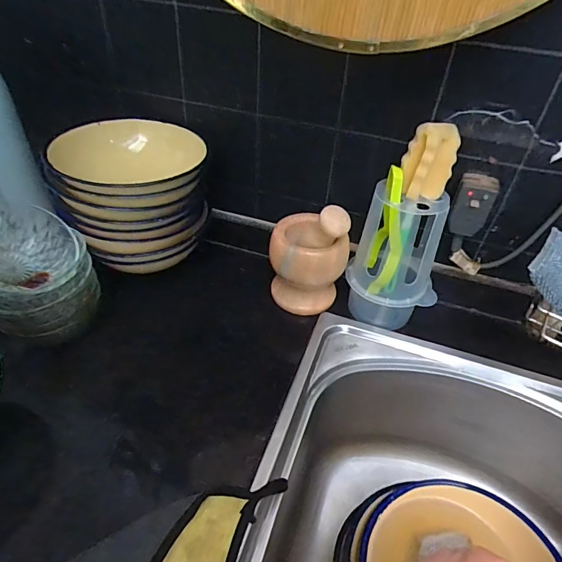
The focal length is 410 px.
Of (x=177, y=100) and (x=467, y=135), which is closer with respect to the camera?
(x=467, y=135)

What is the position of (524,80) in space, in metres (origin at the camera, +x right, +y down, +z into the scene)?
(0.254, -0.209, 0.433)

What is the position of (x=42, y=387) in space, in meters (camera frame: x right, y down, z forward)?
(-0.246, 0.110, 0.428)

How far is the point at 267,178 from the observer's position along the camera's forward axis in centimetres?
61.4

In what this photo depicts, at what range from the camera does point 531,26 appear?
405 mm

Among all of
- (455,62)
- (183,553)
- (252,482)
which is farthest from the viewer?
(455,62)

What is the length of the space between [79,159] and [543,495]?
29.09 inches

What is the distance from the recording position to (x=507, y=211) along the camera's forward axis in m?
0.514

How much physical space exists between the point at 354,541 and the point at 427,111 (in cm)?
47.9

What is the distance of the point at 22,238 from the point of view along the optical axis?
19.31 inches

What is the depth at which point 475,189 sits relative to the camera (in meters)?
0.476

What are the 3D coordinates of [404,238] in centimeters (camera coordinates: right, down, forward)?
(15.2, -5.2, 51.0)

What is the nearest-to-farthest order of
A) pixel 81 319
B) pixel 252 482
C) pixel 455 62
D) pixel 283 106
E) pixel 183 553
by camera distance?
pixel 183 553 < pixel 252 482 < pixel 455 62 < pixel 81 319 < pixel 283 106

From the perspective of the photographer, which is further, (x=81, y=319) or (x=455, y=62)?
(x=81, y=319)

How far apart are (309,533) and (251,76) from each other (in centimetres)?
58.4

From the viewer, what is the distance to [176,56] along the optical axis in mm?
544

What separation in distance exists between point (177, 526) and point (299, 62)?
0.509 meters

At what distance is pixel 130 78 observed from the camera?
60.7cm

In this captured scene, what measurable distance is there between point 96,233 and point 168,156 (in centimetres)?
13.8

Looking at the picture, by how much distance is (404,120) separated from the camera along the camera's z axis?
492 millimetres

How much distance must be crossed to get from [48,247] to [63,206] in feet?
0.177

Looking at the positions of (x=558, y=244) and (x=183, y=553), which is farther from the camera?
(x=558, y=244)

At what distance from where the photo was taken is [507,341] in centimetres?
60.2
